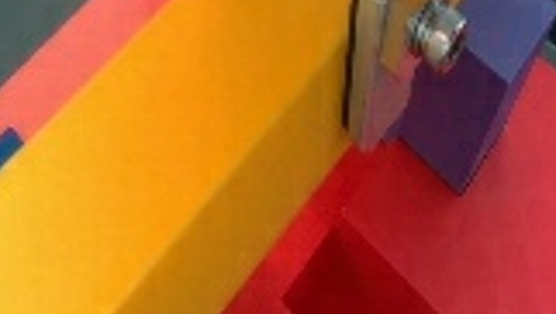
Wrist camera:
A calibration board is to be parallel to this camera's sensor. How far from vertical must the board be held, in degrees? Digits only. 61
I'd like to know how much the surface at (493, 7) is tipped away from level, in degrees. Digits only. 1
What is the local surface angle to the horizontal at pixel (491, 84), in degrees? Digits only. 88
